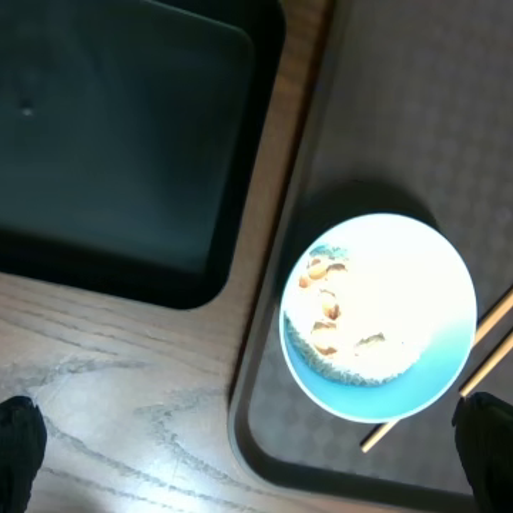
distance gripper fingertips→the small light-blue bowl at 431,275? About 8.9 inches
How far apart are the jaw tips and the black tray at 503,109? About 12.7 inches
